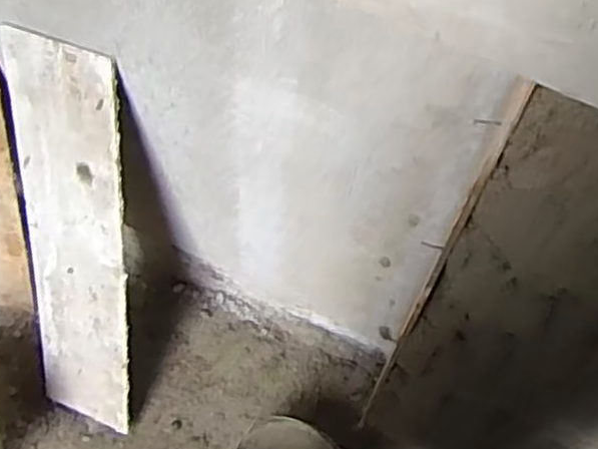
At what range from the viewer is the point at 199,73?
93.3 cm

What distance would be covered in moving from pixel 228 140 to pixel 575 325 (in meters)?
0.530

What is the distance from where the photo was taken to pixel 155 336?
159.4cm

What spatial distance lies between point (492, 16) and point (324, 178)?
61.8cm

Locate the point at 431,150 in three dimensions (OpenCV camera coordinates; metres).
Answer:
(0.154, -0.086, 0.865)

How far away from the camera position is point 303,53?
0.801 m

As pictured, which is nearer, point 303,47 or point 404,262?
point 303,47

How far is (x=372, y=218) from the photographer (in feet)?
3.406

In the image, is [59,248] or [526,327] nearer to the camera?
[526,327]

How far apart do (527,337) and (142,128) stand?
0.649m

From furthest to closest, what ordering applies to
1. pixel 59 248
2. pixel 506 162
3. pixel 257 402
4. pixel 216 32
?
pixel 257 402 → pixel 59 248 → pixel 216 32 → pixel 506 162

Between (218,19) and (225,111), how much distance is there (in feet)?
0.555

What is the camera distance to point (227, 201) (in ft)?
3.942

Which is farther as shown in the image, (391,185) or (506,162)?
(391,185)

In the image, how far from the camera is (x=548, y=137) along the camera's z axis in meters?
0.515

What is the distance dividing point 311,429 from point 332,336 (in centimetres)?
21.6

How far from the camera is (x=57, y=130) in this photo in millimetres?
1082

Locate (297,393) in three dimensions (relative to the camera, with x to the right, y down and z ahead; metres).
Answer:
(-0.002, 0.355, 1.546)

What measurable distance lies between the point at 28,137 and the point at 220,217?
0.342 metres

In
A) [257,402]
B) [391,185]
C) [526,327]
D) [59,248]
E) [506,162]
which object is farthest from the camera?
[257,402]

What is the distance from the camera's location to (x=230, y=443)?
1.510 meters

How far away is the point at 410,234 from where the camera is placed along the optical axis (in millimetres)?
1035

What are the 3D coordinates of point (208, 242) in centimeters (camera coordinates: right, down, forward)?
(-16.8, 3.3, 136.7)
